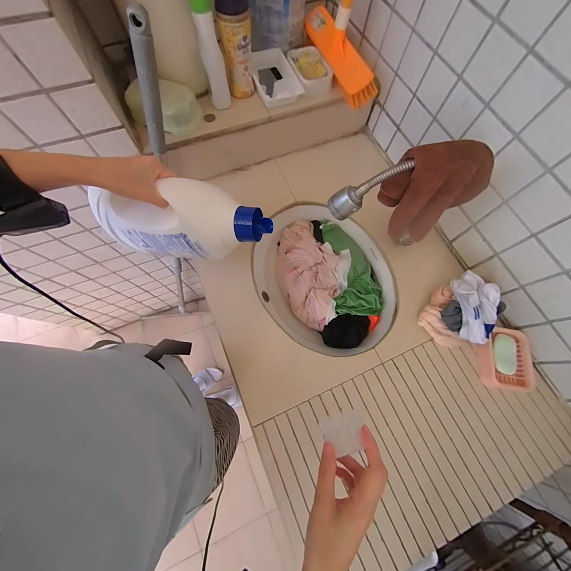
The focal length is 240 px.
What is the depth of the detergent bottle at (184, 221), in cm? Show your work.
Opposite edges: (96, 219), (270, 219)
Actual size ≈ 29.9 cm
Size in the image = 270 - 96 = 174 px
Depth = focal length · actual size / size in the image = 240 · 29.9 / 174 = 41.2 cm
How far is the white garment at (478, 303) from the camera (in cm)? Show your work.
Opposite edges: (469, 270), (482, 344)
Actual size ≈ 14.8 cm
Size in the image = √((482 - 469)² + (344 - 270)²) = 75 px
Depth = focal length · actual size / size in the image = 240 · 14.8 / 75 = 47.4 cm
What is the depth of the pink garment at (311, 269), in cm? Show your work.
Opposite edges: (307, 221), (307, 326)
Actual size ≈ 27.6 cm
Size in the image = 326 - 221 = 105 px
Depth = focal length · actual size / size in the image = 240 · 27.6 / 105 = 63.1 cm
